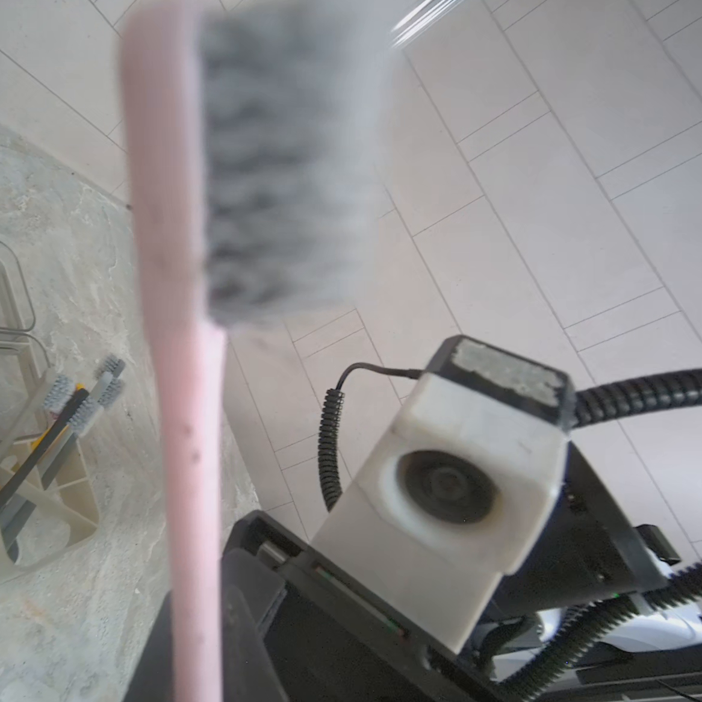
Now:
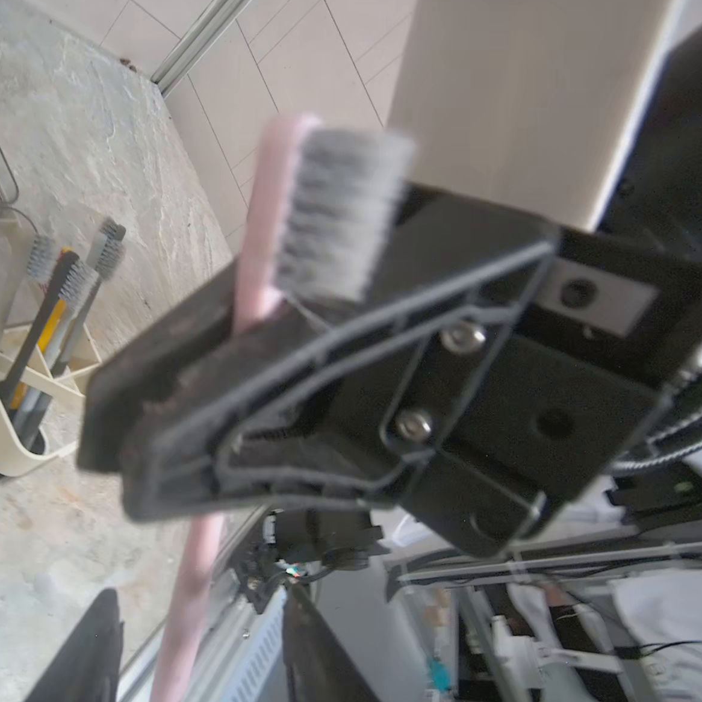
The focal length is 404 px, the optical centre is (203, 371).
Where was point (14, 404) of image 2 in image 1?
[2, 512]
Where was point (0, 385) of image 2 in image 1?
out of view
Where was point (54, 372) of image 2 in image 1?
[44, 483]
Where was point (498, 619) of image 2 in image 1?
out of view
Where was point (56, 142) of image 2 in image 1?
[64, 269]
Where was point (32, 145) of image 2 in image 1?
[44, 270]
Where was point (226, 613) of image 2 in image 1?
out of view
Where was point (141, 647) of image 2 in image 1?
out of view
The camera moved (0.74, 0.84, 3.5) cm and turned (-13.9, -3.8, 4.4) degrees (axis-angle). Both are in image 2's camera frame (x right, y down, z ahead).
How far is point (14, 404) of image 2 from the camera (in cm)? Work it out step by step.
Same point in image 1: (2, 512)
Lens distortion: small, but non-square pixels can throw off triangulation
Depth by eye ≈ 23.5 cm
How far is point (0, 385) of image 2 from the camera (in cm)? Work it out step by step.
Same point in image 1: out of view, so can't triangulate
Depth by eye ≈ 22.1 cm
